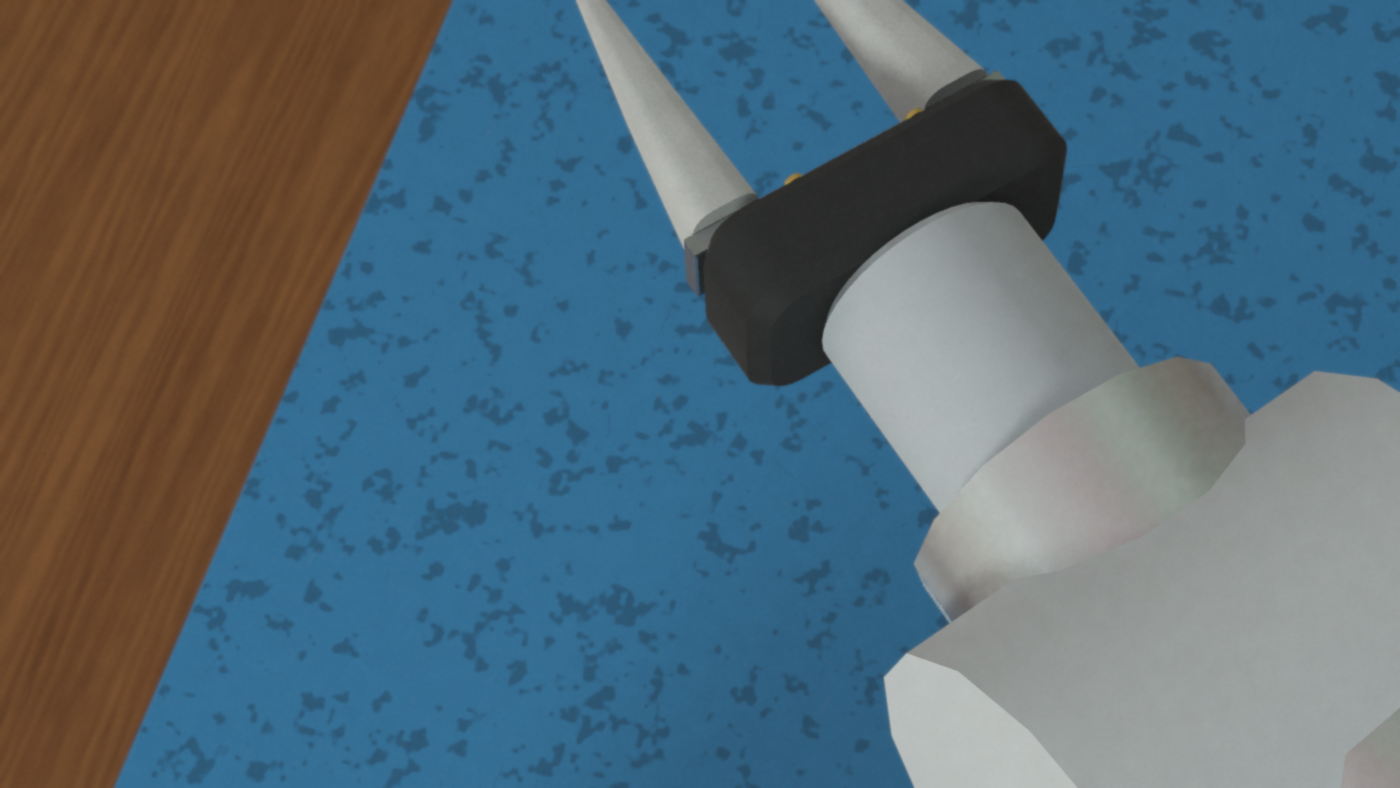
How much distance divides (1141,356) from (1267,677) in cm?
46.2

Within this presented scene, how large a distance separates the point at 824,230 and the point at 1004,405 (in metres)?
0.062

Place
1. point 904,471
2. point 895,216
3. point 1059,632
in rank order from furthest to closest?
point 904,471 > point 895,216 > point 1059,632

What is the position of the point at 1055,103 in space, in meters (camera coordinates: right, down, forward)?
(0.131, -0.107, 1.139)

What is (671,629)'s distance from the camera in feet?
3.399

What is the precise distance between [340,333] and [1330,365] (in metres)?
0.350

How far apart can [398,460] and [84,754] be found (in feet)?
2.544

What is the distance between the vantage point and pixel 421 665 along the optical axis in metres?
1.029

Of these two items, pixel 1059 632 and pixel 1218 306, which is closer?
pixel 1059 632

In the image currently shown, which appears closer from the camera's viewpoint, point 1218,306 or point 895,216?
point 895,216

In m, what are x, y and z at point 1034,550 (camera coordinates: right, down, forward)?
(0.073, 0.034, 0.671)

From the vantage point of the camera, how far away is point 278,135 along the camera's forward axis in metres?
1.981

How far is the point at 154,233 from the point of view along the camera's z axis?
194.5 cm

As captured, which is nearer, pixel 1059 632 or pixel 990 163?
pixel 1059 632

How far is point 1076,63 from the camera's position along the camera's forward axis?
1.147 meters

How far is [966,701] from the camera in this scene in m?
0.650

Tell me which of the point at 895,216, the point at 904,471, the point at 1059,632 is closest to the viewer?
the point at 1059,632

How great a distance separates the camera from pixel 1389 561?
0.645m

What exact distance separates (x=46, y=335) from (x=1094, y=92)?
94.8 cm

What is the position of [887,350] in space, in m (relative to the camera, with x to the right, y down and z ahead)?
(0.043, -0.010, 0.711)

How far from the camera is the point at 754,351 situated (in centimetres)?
73.1

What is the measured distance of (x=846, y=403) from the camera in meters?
1.078

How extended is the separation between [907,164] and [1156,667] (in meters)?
0.150
